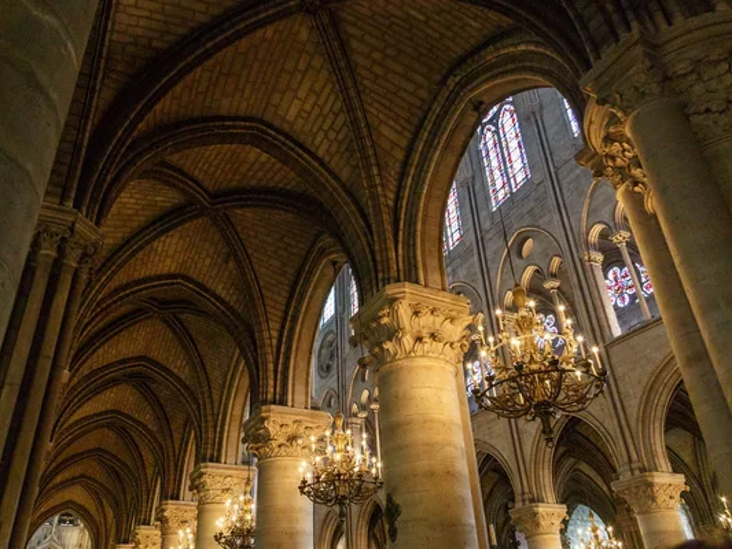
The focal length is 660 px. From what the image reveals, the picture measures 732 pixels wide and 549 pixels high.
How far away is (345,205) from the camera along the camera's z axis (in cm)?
1201

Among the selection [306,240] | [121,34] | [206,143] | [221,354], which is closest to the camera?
[121,34]

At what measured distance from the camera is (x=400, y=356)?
31.7 feet

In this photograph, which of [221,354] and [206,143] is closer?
[206,143]

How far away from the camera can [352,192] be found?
12.0 meters

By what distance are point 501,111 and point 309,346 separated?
10.1 metres

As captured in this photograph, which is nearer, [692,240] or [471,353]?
[692,240]

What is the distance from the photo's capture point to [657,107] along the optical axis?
572 cm

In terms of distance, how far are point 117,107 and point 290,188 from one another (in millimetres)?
4459

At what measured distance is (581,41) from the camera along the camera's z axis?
7340 mm

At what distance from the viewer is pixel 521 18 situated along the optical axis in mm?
8475

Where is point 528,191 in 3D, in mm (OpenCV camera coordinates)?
(4521, -2319, 18389)

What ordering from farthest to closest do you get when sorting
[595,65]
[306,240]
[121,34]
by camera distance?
[306,240], [121,34], [595,65]

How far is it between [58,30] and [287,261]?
43.6 ft

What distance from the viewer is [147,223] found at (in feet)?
48.2

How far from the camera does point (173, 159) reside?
13386 mm

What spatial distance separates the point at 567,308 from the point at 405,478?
11.6 meters

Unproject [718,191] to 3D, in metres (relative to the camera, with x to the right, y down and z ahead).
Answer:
(2.81, -0.66, 5.26)

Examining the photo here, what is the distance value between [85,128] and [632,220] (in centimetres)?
722

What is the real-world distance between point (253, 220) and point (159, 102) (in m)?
4.84

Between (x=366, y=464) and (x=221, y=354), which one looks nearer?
(x=366, y=464)

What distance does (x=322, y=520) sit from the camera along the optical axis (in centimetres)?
2264

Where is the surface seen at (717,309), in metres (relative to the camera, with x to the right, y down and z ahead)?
(2.55, 0.25, 4.79)
